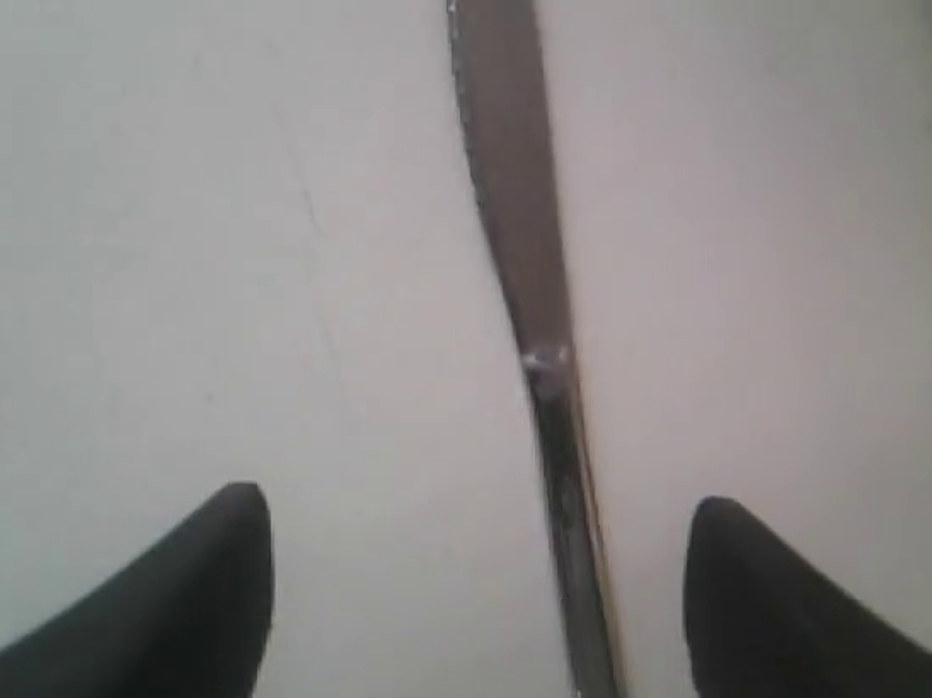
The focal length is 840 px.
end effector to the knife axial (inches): 4
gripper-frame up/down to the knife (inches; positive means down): -3
